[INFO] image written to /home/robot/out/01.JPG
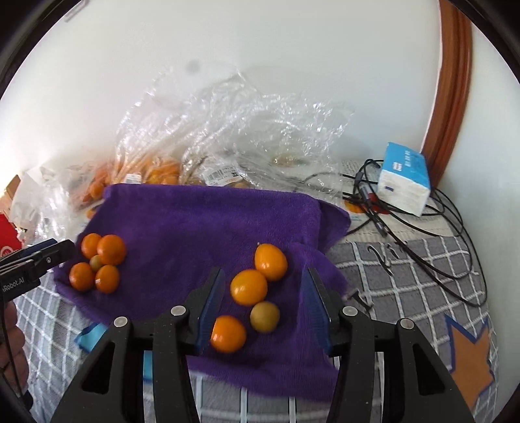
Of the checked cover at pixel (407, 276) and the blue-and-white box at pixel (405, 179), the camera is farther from the blue-and-white box.
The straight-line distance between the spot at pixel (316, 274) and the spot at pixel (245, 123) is 25.8 cm.
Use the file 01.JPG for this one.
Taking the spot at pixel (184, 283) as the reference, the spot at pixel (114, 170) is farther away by 12.0 cm.
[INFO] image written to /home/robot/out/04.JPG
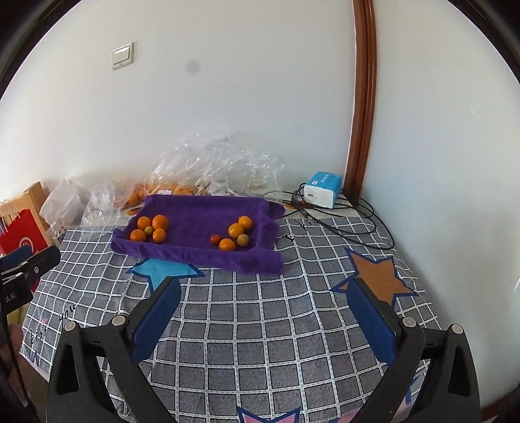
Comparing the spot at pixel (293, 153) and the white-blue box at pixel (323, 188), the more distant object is the spot at pixel (293, 153).
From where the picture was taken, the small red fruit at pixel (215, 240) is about 41.3 cm away.
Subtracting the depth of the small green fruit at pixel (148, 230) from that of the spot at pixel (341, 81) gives 8.6 cm.
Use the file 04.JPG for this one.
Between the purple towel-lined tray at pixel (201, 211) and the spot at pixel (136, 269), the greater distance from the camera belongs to the purple towel-lined tray at pixel (201, 211).
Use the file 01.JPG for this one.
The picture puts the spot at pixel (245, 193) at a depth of 25.4 cm.
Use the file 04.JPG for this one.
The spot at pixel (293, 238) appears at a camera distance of 43.6 cm.
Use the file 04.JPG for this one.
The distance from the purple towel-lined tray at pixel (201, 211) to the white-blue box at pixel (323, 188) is 34.0 cm.
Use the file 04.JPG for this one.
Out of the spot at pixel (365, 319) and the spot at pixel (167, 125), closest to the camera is the spot at pixel (365, 319).
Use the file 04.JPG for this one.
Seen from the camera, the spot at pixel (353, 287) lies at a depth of 9.9 cm.
